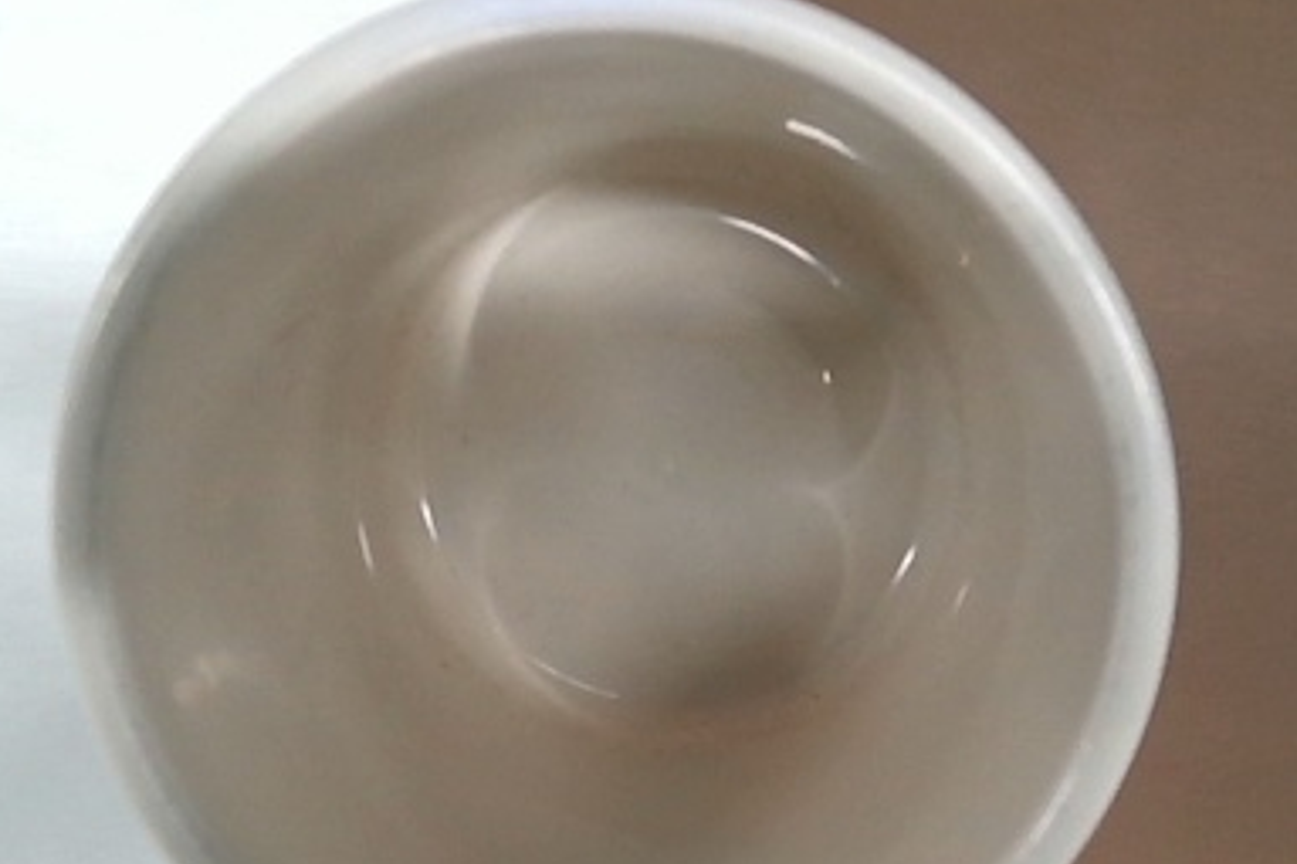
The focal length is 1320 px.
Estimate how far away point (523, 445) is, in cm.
19.7
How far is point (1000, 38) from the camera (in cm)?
31.8
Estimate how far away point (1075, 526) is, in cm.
14.1
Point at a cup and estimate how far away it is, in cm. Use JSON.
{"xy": [618, 496], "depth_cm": 19.8}
